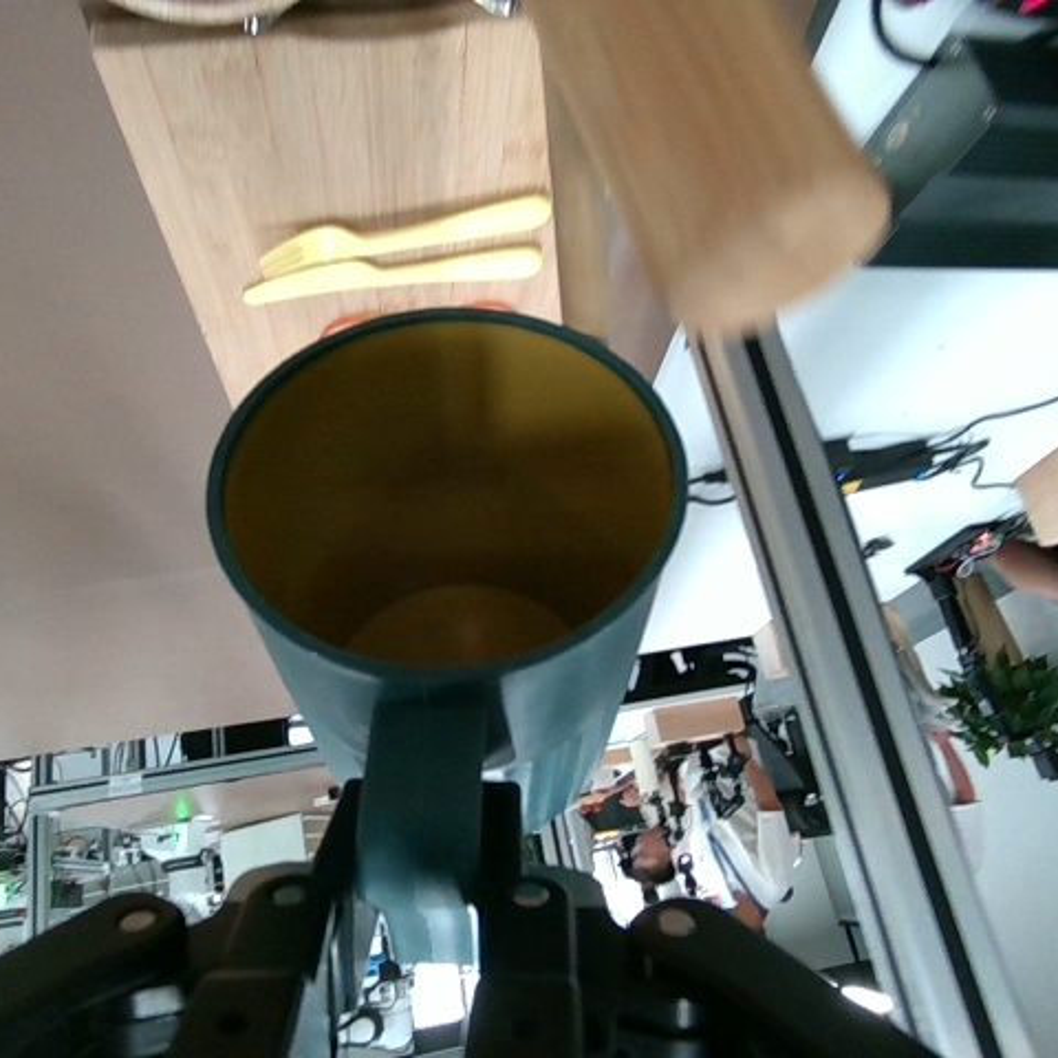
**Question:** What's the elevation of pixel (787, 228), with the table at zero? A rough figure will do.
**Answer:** 26 centimetres

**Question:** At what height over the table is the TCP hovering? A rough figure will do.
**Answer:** 34 centimetres

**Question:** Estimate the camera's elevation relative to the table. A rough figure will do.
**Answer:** 35 centimetres

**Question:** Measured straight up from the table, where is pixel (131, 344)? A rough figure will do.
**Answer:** 0 centimetres

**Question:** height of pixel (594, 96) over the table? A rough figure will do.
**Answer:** 21 centimetres

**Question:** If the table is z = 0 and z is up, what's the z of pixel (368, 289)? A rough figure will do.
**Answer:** 2 centimetres

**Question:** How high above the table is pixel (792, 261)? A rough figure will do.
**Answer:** 26 centimetres

